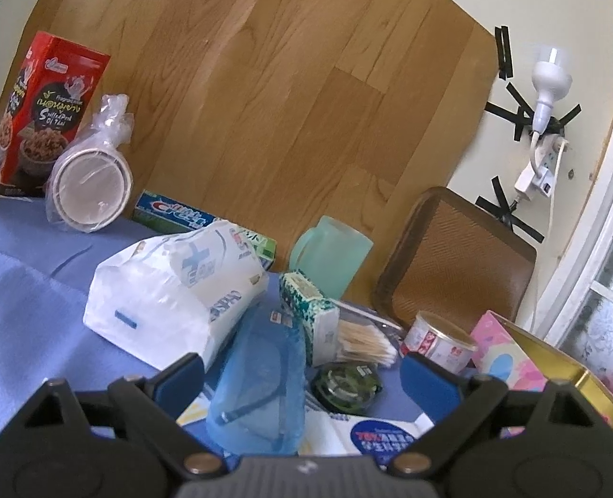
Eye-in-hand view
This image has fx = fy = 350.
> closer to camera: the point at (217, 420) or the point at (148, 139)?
point at (217, 420)
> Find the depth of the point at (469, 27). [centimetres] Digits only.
47.5
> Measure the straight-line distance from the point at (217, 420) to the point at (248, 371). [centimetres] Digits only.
4.0
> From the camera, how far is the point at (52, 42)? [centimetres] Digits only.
24.5
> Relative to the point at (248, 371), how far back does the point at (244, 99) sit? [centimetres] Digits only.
27.6
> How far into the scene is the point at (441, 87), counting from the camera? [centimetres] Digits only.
50.2
